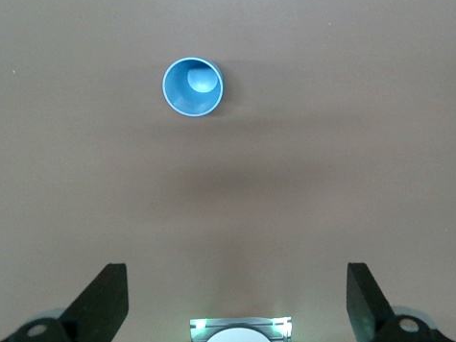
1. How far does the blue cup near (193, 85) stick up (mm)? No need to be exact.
84
